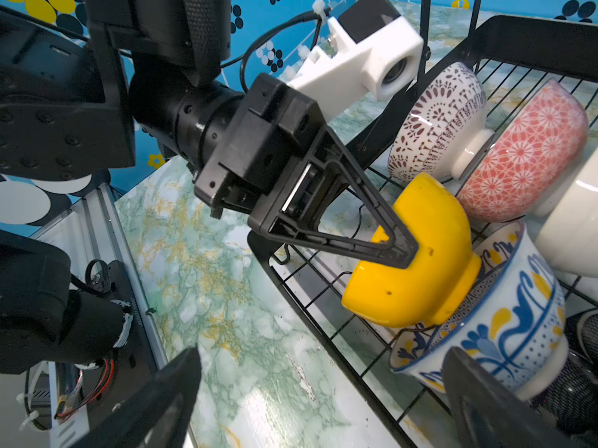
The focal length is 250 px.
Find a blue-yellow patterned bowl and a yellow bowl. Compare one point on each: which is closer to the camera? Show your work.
Blue-yellow patterned bowl: pixel (504, 322), depth: about 11.4 cm
Yellow bowl: pixel (427, 271), depth: about 13.9 cm
Compare the depths: 11.4 < 13.9
Closer: blue-yellow patterned bowl
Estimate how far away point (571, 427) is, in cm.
15.7
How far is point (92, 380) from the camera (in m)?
0.266
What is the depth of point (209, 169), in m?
0.119
